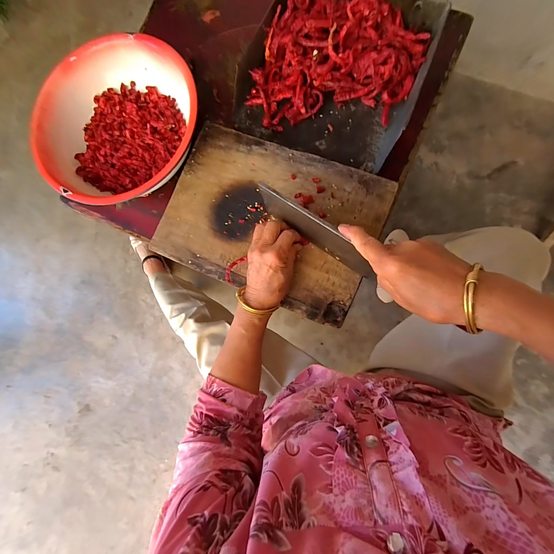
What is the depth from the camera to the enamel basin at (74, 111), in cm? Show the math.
Opposite edges: (113, 33), (113, 204)
Actual size across the view ≈ 29.6 cm
Size in the image = 204 - 33 = 171 px
Focal length ≈ 250 px
Depth = focal length * actual size / size in the image = 250 * 29.6 / 171 = 43.3 cm
